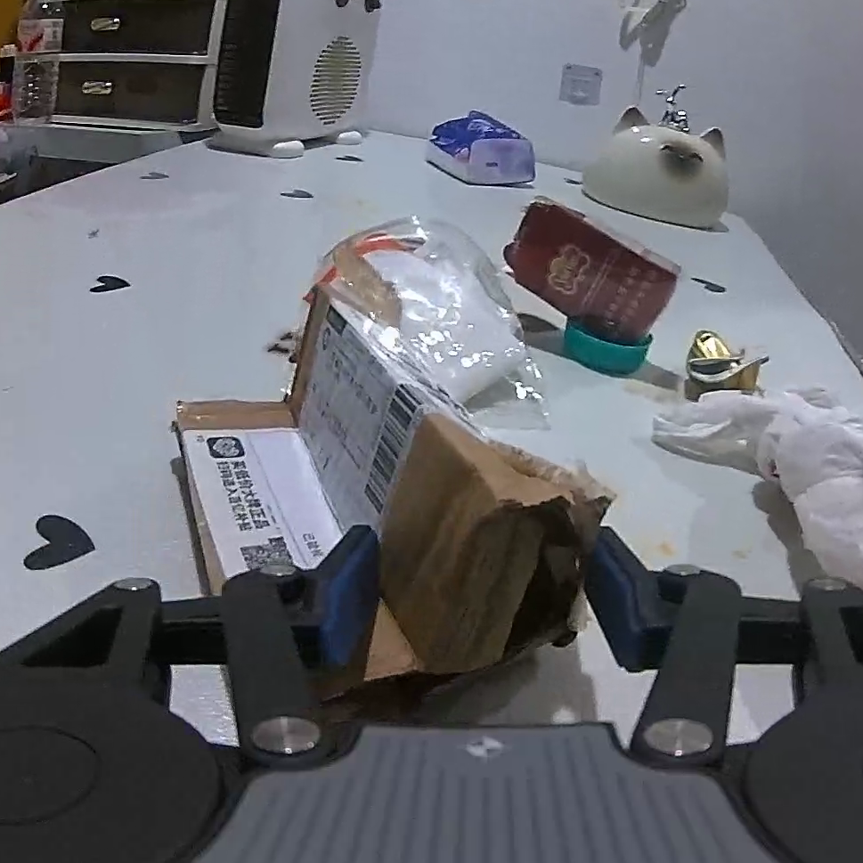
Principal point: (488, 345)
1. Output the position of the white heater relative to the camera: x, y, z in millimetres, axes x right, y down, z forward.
(-204, -365, 655)
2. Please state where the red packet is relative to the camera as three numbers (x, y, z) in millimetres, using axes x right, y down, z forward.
(58, -62, 345)
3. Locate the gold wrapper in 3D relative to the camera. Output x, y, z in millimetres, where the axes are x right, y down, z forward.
(133, -18, 355)
